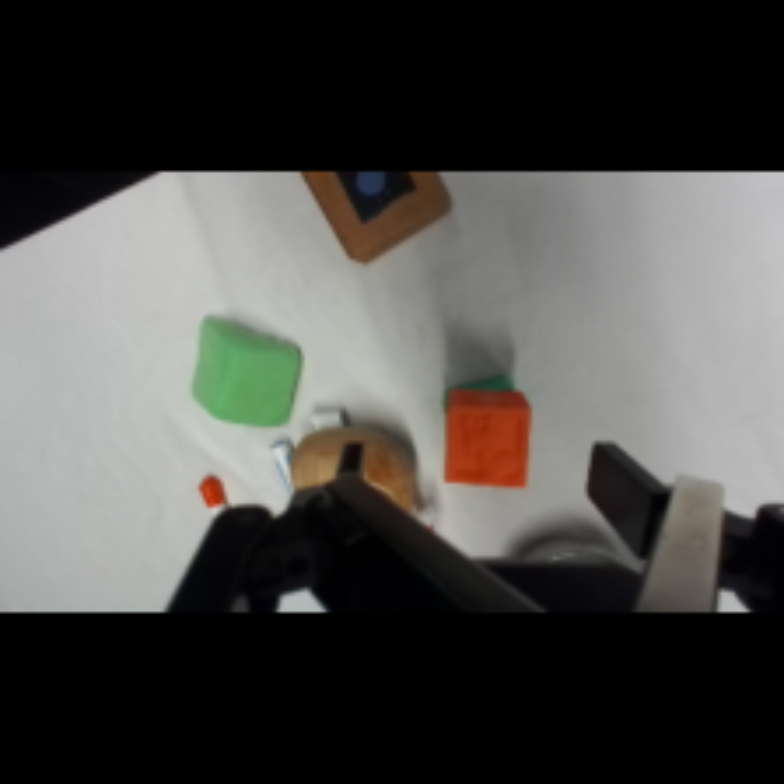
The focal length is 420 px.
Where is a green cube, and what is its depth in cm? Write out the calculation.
Pixel: (243, 376)
Opposite edges: (197, 365), (296, 387)
Apparent span = √((296 - 197)² + (387 - 365)²) = 101 px
Real span ≈ 8.9 cm
Depth = focal length × real span / apparent span = 420 × 8.9 / 101 = 37.0 cm
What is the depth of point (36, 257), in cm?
41.2
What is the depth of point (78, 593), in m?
0.487
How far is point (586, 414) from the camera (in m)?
0.366
